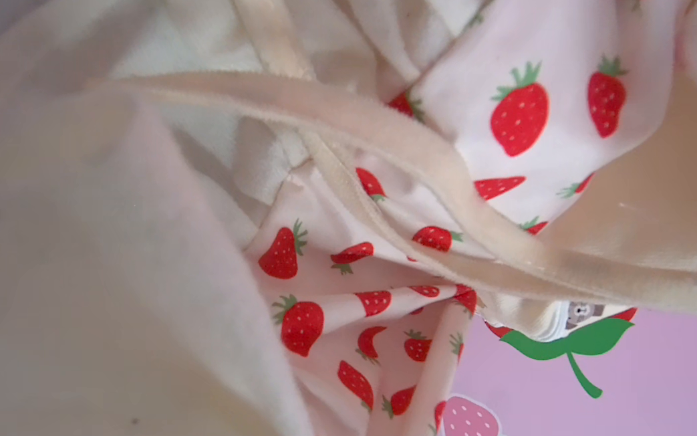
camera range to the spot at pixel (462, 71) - 108 millimeters
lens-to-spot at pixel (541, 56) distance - 112 millimeters
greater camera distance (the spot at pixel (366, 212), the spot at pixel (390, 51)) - the spot at pixel (366, 212)
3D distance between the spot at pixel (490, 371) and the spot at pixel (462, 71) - 512 millimeters
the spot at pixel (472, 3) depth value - 100 millimeters
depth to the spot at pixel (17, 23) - 83 millimeters
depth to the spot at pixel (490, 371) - 556 millimeters
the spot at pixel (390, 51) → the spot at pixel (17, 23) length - 79 millimeters
